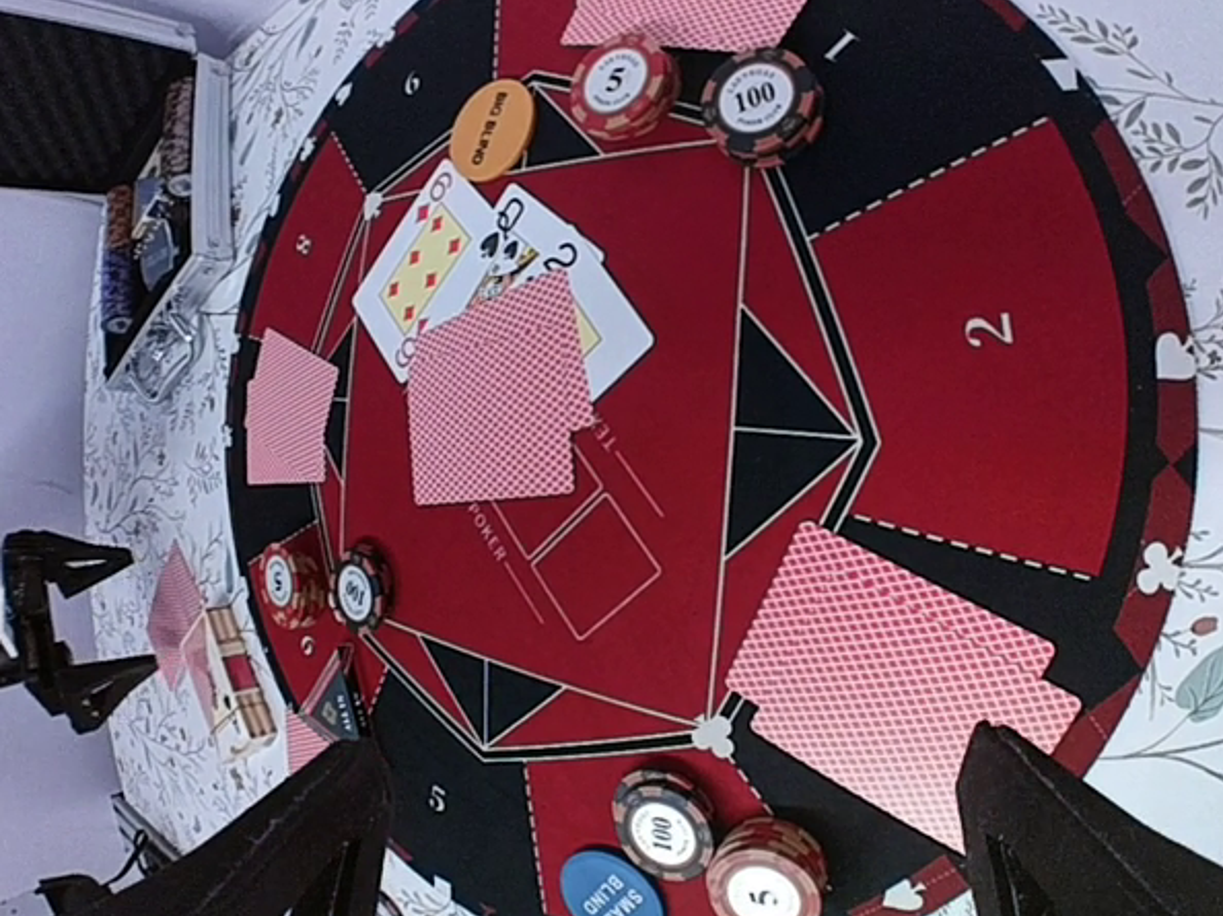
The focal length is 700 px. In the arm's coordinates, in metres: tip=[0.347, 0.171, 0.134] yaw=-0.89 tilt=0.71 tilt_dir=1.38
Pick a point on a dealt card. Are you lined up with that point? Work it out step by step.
Dealt card: at (423, 278)
Going straight down, the gripper lands at: (867, 622)
Error right in the picture ~ -0.189 m
Error up in the picture ~ 0.137 m
Picture right, in the arm's axes = (cos(yaw), sin(yaw)) = (cos(-0.89), sin(-0.89)) = (0.629, -0.777)
Picture up, in the arm's axes = (-sin(yaw), cos(yaw)) = (0.777, 0.629)
Move = error right * picture right + error up * picture up = -0.189 * (0.629, -0.777) + 0.137 * (0.777, 0.629) = (-0.012, 0.233) m
New position = tip + move = (0.347, 0.171) + (-0.012, 0.233) = (0.335, 0.404) m
Distance to move = sqrt((-0.012)**2 + 0.233**2) = 0.233 m
Lined up (within 0.02 m)? 0.233 >= 0.02, so no
